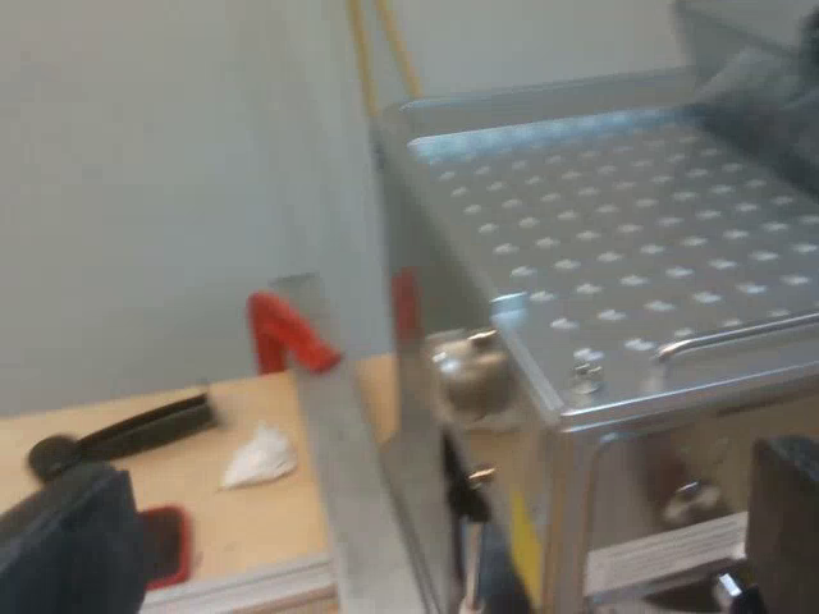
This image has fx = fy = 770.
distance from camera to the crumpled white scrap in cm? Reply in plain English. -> About 61.7cm from the camera.
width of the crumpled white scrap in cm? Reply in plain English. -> Approximately 3.9cm.
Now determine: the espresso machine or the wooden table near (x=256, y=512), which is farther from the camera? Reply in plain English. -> the wooden table
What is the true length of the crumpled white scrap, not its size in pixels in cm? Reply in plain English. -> I make the crumpled white scrap about 5.5cm.
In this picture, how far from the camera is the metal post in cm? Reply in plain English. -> It's roughly 56.7cm from the lens.
